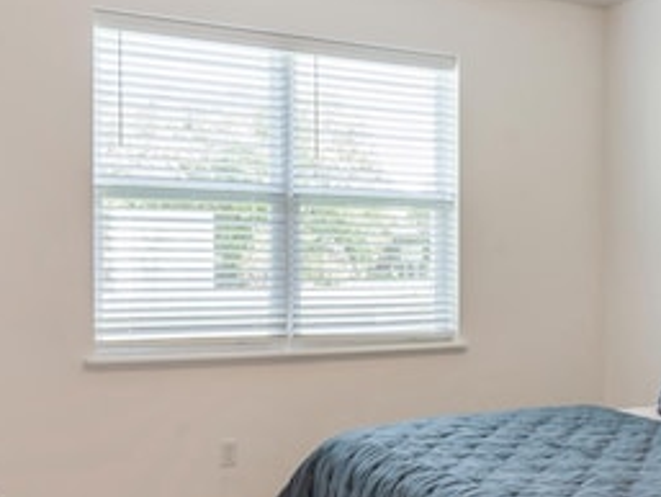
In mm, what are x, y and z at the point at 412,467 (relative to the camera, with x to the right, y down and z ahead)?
(252, 655, 2770)

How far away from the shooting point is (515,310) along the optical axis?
4747mm

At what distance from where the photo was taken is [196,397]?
13.6ft

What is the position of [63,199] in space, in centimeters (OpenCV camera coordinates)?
(-106, -20, 397)

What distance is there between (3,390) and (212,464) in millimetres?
896

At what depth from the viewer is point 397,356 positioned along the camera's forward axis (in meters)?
4.50

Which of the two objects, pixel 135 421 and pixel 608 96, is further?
pixel 608 96

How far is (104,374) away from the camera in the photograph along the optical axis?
4.01 m

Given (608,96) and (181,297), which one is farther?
(608,96)

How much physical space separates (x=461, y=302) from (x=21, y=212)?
2.05m

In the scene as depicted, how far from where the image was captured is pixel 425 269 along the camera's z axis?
4.62 meters

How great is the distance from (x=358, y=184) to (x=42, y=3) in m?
1.53

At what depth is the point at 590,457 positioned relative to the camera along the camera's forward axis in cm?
276

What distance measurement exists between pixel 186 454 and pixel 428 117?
195cm

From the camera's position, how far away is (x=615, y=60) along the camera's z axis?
4841 mm

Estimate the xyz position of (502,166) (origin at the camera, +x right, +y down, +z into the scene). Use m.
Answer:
(0.90, -0.43, 4.72)

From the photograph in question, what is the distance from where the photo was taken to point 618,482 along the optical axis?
7.93ft

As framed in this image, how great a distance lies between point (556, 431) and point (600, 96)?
241 cm

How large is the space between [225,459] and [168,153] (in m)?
1.35

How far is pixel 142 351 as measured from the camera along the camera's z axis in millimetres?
4087
